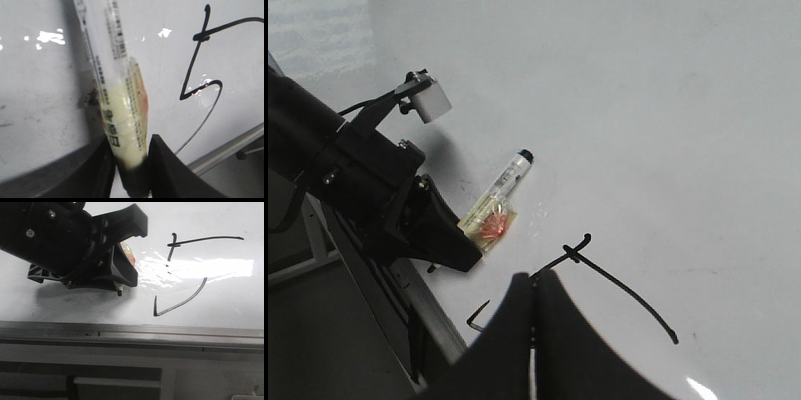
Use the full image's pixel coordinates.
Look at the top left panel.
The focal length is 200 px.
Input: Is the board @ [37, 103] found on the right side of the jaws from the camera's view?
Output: No
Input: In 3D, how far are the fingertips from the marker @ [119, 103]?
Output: Around 44 mm
